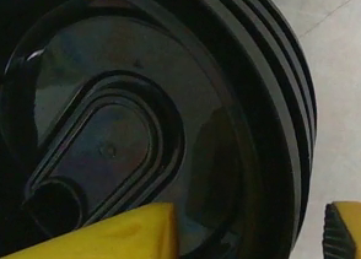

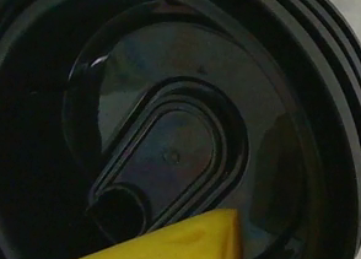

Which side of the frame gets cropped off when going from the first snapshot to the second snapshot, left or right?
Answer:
right
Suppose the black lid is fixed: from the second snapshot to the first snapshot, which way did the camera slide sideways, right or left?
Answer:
right
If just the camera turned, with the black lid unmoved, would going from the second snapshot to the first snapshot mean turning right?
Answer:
yes
